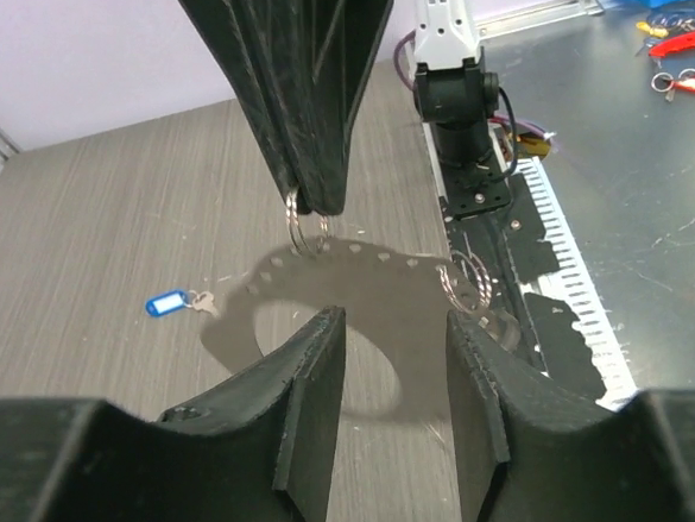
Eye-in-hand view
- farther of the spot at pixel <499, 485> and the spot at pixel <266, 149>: The spot at pixel <266, 149>.
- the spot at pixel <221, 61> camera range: 130 mm.
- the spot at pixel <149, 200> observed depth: 760 mm.
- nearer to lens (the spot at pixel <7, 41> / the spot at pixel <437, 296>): The spot at pixel <437, 296>.
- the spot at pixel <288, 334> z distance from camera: 550 mm.
